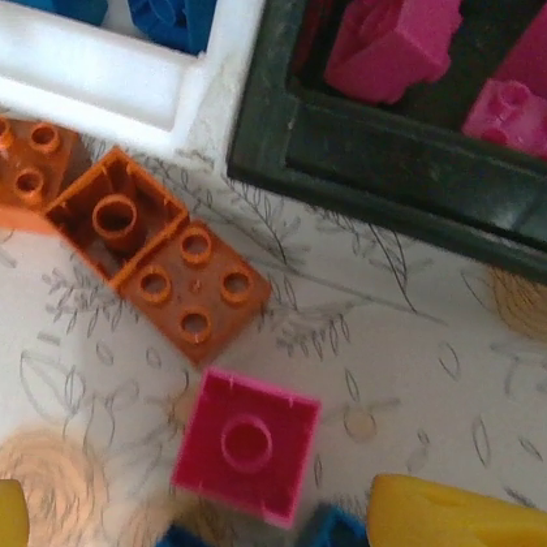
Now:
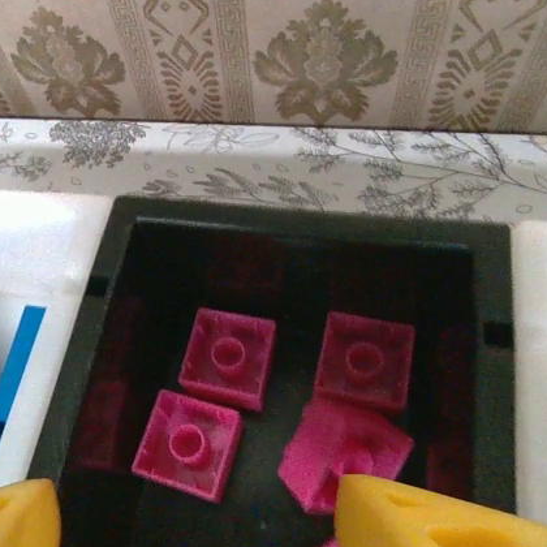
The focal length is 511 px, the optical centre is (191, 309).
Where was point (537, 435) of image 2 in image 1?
out of view
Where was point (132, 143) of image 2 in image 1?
out of view
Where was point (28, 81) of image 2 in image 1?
out of view
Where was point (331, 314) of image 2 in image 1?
out of view
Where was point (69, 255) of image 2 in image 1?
out of view
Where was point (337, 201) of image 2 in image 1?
out of view
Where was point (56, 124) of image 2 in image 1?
out of view
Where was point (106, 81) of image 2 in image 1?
out of view
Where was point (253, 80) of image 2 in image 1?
out of view
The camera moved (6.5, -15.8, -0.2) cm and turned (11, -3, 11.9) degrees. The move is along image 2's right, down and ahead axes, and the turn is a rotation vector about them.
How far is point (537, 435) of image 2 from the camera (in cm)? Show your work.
In image 1: out of view, so can't triangulate
Depth by eye ~ 11.8 cm
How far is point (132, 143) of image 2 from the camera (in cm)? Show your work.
In image 1: out of view, so can't triangulate
Depth by eye ~ 28.6 cm
